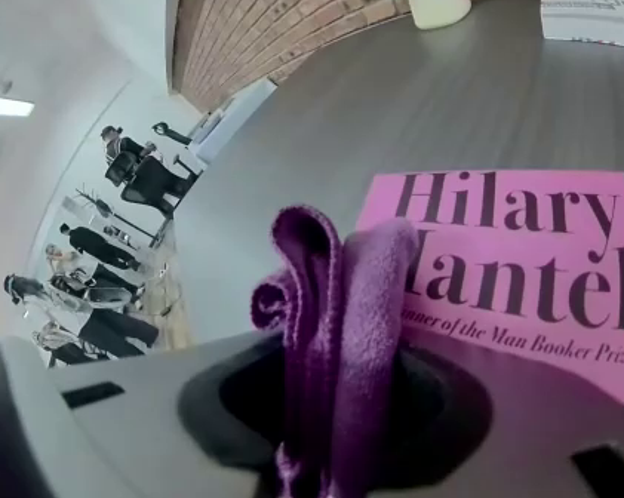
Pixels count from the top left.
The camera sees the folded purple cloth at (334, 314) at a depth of 8.0 cm.
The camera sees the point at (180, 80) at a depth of 215.3 cm.
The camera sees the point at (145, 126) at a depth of 283.5 cm.
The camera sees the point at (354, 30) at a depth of 48.4 cm.
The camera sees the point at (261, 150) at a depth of 42.4 cm.
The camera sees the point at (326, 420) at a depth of 7.9 cm.
